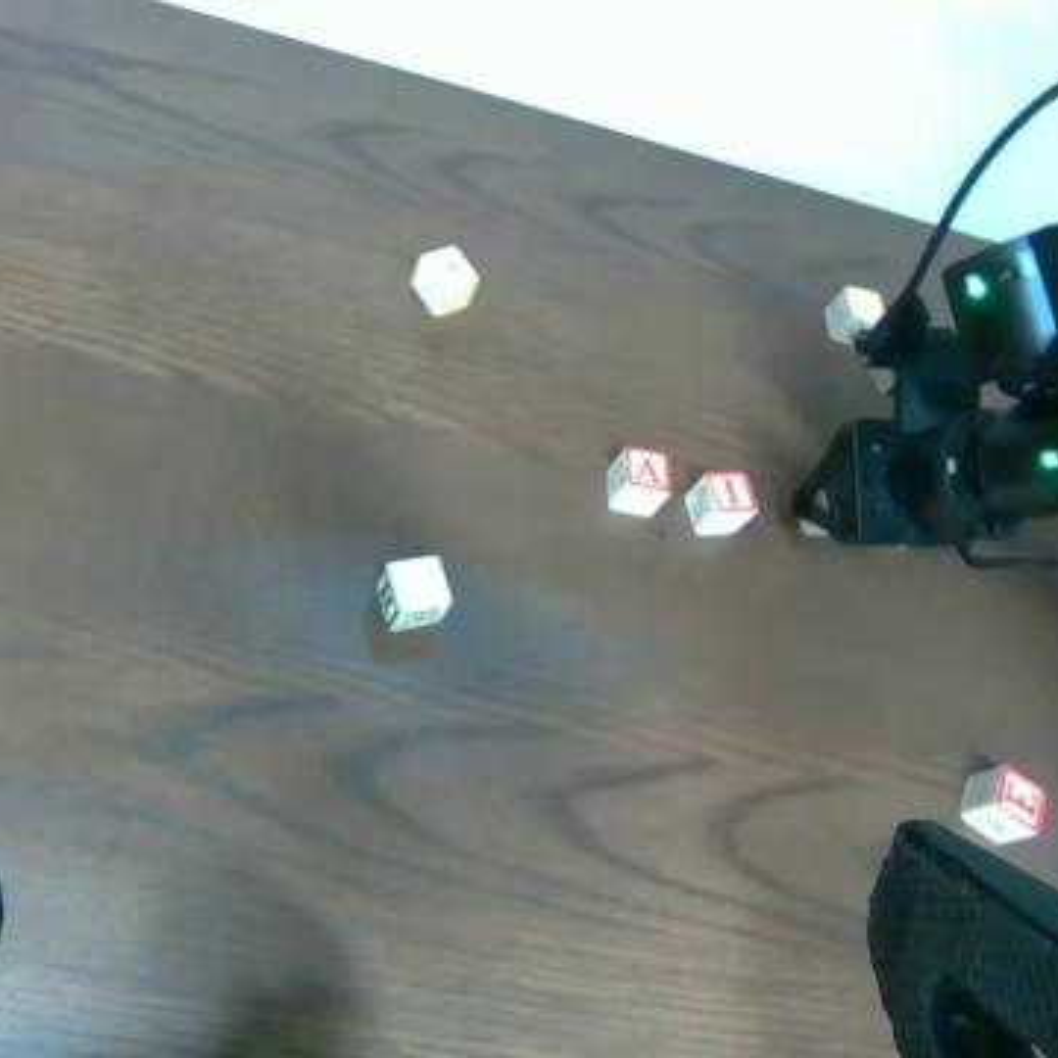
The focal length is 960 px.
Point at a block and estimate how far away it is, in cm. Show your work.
Pixel: (1003, 797)
Opposite edges: (1005, 765), (1005, 841)
Apparent size = 841 - 765 = 76 px
True size ≈ 4.6 cm
Depth = focal length · true size / apparent size = 960 · 4.6 / 76 = 58.1 cm
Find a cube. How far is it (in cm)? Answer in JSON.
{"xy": [639, 483], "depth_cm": 58.6}
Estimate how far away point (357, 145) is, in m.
0.705
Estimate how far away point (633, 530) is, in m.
0.603
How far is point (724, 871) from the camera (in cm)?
51.3
